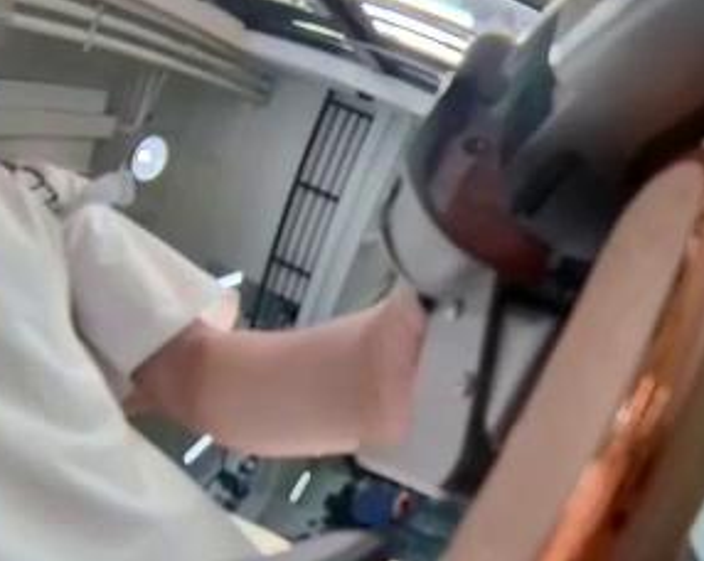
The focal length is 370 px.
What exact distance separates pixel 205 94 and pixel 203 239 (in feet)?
7.967

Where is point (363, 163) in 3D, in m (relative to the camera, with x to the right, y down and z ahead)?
(0.122, -1.630, 5.256)

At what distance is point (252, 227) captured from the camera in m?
6.436

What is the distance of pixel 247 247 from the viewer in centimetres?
656.4

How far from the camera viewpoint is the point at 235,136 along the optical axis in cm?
612.7

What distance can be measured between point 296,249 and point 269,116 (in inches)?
83.35

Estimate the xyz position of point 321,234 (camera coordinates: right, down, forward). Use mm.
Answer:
(-481, -707, 5945)

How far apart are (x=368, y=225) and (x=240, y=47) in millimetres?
2895

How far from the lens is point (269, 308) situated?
6811 mm

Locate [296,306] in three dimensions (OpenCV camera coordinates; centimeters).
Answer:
(-96.9, 43.5, 659.8)

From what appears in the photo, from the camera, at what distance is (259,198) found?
6.251m

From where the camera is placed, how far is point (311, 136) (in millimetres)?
5701

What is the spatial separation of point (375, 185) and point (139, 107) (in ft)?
10.298

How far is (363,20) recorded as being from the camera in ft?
9.032

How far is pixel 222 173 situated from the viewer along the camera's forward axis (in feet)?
20.856

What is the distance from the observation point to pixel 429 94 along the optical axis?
3850 millimetres
